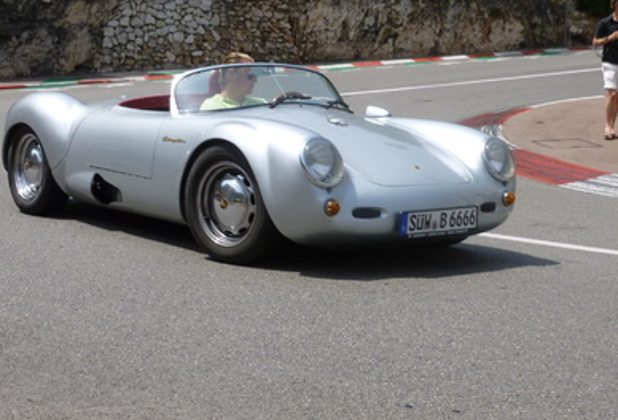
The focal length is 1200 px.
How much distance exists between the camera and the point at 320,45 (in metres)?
30.9

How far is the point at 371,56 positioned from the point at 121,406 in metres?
27.6

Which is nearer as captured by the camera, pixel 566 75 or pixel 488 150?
pixel 488 150

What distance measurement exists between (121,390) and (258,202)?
2204mm

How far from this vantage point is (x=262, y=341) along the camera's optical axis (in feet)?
18.1

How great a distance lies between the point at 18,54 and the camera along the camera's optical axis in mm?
25794

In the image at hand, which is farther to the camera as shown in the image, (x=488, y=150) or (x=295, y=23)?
(x=295, y=23)

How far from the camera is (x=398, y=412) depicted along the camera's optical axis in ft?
14.9

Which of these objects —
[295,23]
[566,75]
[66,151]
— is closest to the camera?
[66,151]

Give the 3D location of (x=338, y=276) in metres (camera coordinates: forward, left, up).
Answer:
(6.89, -0.17, -0.38)

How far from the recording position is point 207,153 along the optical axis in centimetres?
719

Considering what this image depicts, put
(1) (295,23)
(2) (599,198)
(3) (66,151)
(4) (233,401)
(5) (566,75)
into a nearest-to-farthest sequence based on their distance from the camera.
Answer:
(4) (233,401), (3) (66,151), (2) (599,198), (5) (566,75), (1) (295,23)

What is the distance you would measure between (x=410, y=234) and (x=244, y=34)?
77.7 feet

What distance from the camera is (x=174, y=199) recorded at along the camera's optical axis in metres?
7.43

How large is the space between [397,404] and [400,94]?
1667 centimetres

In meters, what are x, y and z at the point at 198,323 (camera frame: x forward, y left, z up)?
(5.82, 0.53, -0.55)

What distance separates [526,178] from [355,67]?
16.4m

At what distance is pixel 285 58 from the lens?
3053cm

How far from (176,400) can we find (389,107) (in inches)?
576

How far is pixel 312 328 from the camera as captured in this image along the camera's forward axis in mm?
5716

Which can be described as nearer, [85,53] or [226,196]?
[226,196]

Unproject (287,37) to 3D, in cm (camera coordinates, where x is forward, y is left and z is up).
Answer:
(3055, 55, 442)

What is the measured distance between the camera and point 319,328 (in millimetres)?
5715
